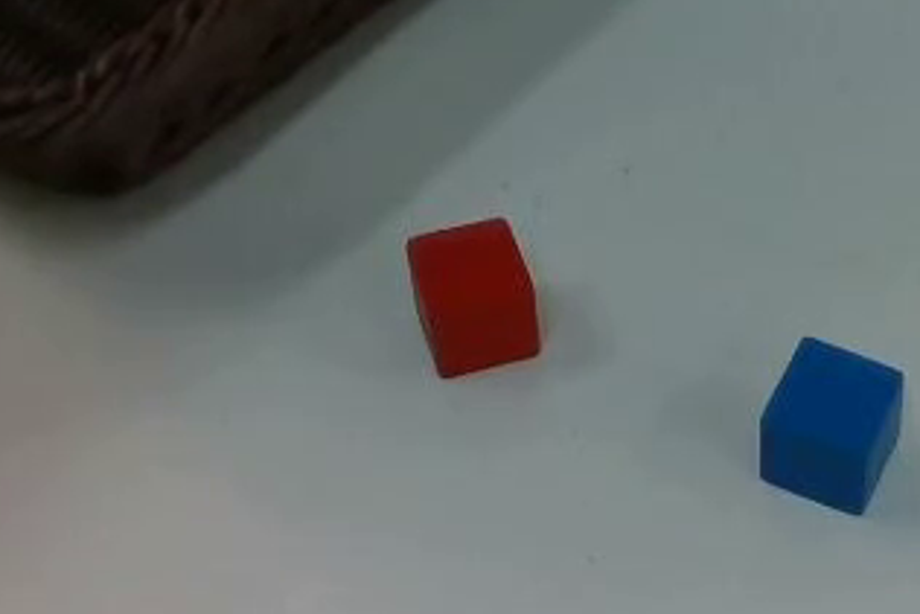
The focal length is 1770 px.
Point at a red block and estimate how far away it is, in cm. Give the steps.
Pixel: (476, 295)
Opposite edges: (458, 229), (492, 364)
Apparent size = sqrt((492 - 458)^2 + (364 - 229)^2) = 139 px
Actual size: about 3.8 cm
Depth = focal length * actual size / apparent size = 1770 * 3.8 / 139 = 48.4 cm
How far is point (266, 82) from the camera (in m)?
0.543
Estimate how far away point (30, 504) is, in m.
0.455
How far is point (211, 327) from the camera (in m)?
0.493
